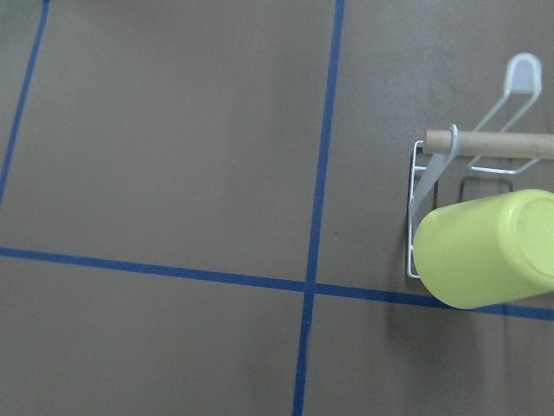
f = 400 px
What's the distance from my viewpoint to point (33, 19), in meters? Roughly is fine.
About 0.55 meters
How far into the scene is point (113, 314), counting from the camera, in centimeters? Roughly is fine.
About 43 centimeters
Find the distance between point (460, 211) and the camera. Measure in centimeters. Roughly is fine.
About 26 centimeters
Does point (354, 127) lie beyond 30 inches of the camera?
No
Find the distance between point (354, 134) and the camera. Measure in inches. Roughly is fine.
About 17 inches
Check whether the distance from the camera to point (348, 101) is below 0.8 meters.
Yes
